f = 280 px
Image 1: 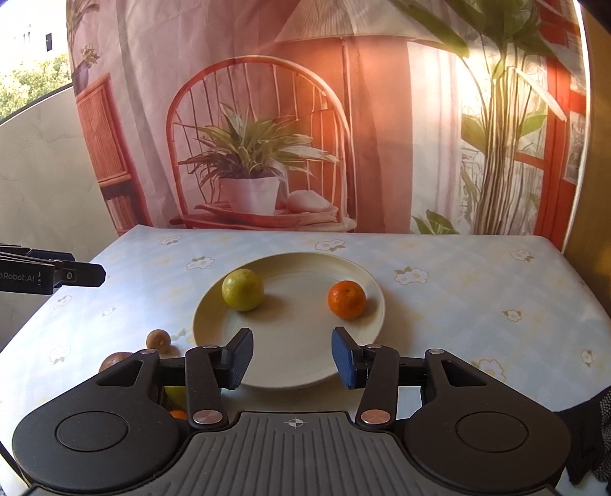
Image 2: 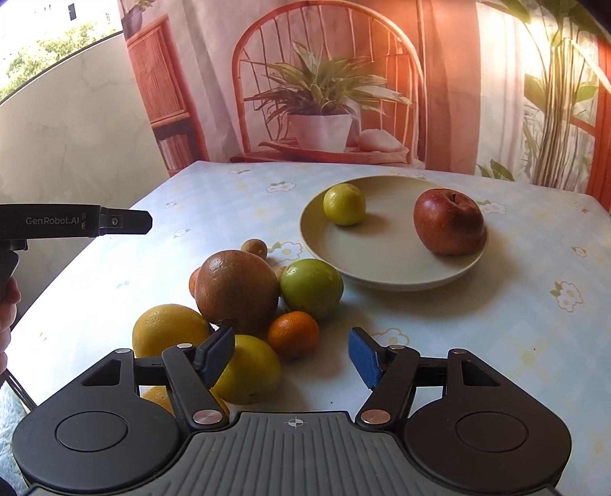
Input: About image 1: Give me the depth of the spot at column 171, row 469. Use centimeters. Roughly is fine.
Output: 4
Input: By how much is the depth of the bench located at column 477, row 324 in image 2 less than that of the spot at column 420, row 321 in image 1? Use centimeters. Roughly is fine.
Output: 8
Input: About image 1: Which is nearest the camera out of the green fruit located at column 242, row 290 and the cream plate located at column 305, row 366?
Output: cream plate
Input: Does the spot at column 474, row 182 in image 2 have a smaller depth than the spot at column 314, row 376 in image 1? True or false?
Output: false
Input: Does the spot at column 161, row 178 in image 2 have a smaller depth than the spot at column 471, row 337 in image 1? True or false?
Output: false
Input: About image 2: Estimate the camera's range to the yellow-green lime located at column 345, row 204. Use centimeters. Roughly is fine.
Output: 29
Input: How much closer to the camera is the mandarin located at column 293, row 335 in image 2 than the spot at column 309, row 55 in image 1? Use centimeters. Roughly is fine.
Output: 20
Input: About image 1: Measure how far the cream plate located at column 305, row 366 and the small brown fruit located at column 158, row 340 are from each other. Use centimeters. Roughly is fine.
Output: 15
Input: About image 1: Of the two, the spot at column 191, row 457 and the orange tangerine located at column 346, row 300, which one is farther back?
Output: orange tangerine located at column 346, row 300
